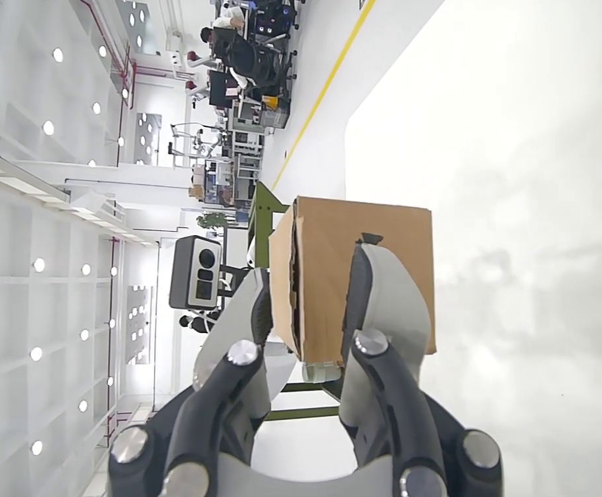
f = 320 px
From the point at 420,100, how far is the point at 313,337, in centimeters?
about 42.4 cm
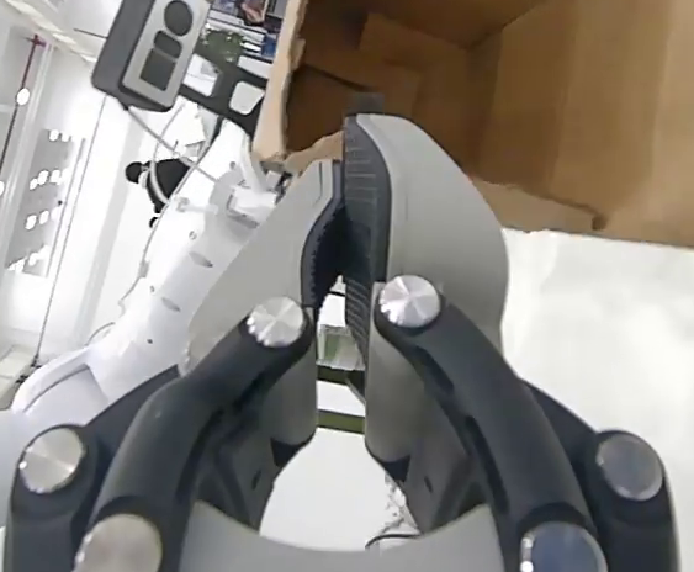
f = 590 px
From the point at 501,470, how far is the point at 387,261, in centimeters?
about 4.0 cm
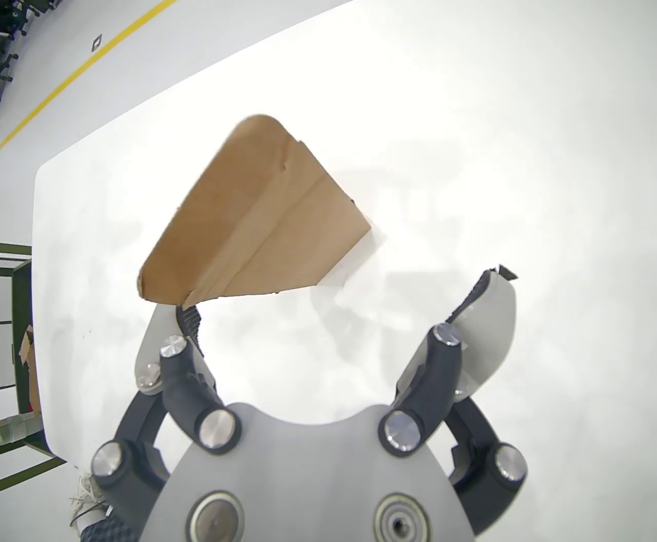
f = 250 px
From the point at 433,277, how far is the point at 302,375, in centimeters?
about 15.9 cm
